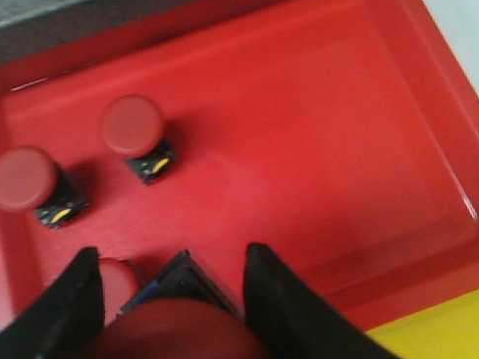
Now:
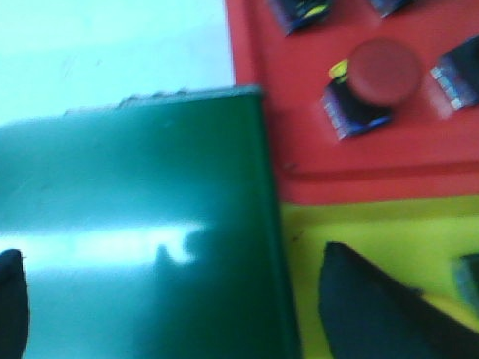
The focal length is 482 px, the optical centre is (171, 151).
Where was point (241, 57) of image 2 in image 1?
[1, 276]
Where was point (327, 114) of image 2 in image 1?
hidden
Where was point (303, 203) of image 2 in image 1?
out of view
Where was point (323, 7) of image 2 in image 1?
[68, 209]
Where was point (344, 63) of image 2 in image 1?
hidden
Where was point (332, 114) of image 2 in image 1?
hidden
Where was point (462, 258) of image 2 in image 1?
out of view
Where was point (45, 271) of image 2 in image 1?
out of view
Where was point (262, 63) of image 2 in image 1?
[37, 263]
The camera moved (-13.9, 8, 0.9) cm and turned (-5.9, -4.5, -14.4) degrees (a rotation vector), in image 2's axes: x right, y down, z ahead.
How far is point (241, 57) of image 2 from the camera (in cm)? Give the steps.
In image 1: (1, 276)
Lens distortion: small
Without the rotation = (1, 276) rotated by (5.9, 4.5, 14.4) degrees = (26, 183)
Parallax in x = 26 − 241 = -215 px
Pixels from centre = 26 − 171 = -145 px
Depth = (focal length × move right − pixels from centre × move ahead) / parallax = (482 × (-13.9) − (-145) × 0.9) / (-215) = (-6699.8 − (-130.5)) / (-215) = -6569.3 / (-215) = 30.6 cm
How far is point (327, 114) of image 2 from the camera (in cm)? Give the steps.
In image 1: hidden, so can't triangulate
Depth by eye ≈ 32.2 cm
